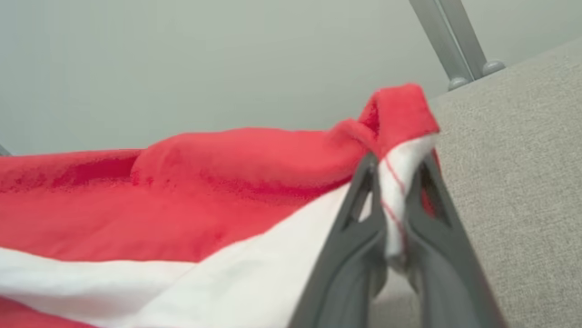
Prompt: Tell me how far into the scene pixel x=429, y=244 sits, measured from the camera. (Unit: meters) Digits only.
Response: 0.076

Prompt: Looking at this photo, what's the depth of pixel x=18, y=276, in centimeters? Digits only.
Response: 19.0

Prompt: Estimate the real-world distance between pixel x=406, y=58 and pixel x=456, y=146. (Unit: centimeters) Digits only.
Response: 42.5

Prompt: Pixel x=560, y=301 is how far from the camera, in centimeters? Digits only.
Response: 21.8

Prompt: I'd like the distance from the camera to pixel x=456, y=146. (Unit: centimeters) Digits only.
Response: 36.5

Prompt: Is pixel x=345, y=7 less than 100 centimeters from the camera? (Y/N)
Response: Y

